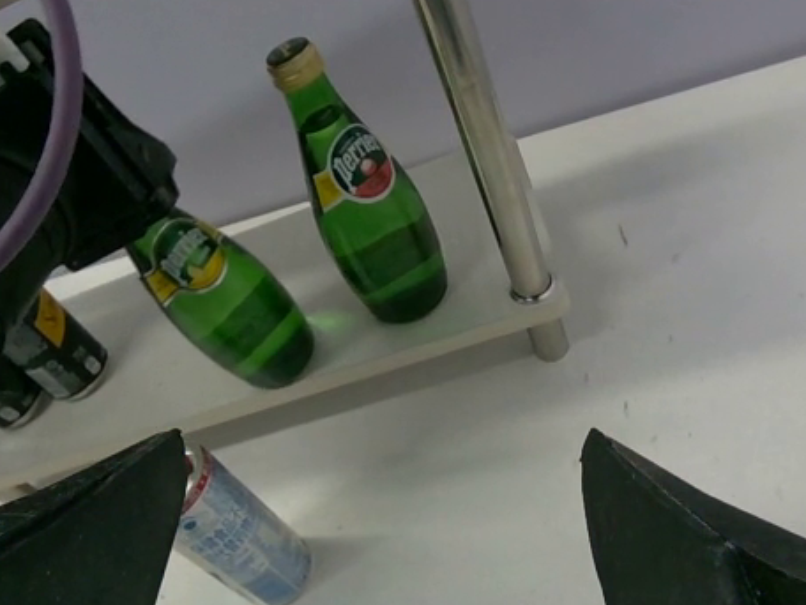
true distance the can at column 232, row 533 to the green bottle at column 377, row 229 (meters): 0.19
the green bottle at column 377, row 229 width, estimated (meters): 0.05
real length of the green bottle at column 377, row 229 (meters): 0.19
